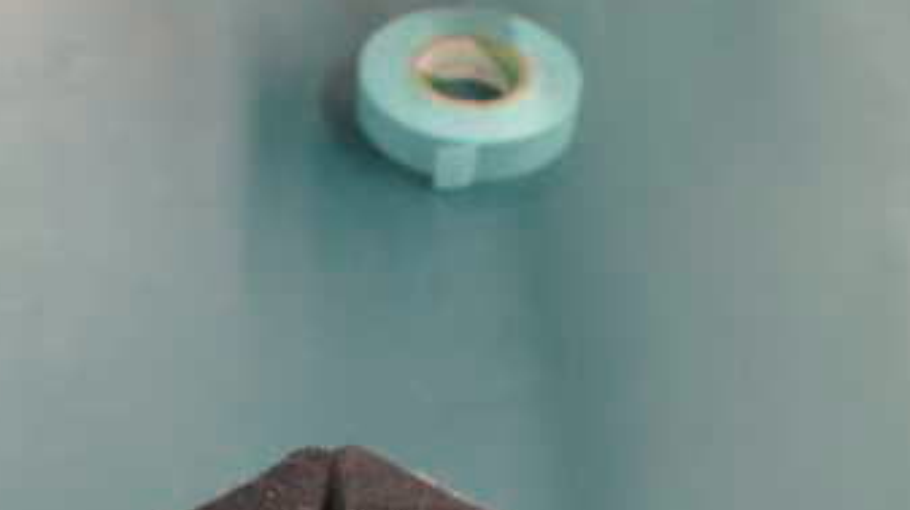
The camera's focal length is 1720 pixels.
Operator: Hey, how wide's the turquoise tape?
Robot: My estimate is 0.052 m.
